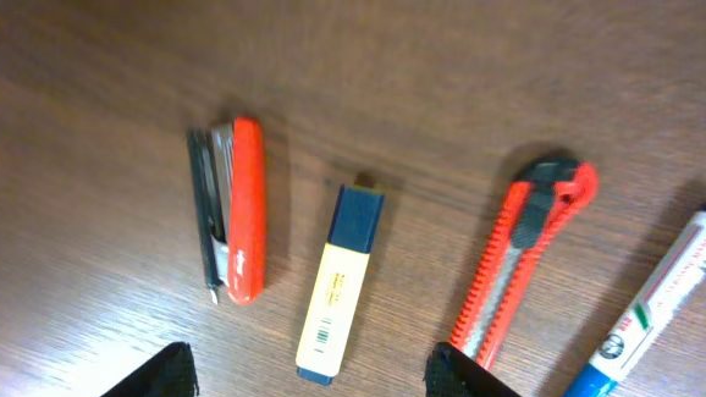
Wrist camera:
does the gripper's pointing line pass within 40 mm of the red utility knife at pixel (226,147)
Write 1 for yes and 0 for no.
0
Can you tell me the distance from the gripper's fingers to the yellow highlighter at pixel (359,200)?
About 127 mm
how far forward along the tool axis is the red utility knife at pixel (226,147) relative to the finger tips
About 149 mm
